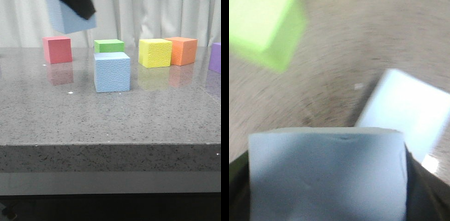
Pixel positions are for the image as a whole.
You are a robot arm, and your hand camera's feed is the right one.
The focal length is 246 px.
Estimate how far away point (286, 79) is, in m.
0.276
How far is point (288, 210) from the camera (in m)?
0.087
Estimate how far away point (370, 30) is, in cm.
27.5
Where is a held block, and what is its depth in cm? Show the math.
Position in the image: (327, 182)
Edges: (249, 183), (406, 183)
Span in the image = 406 − 249 = 157 px
Actual span ≈ 5.7 cm
Distance = focal length × actual span / span in the image = 246 × 5.7 / 157 = 8.9 cm
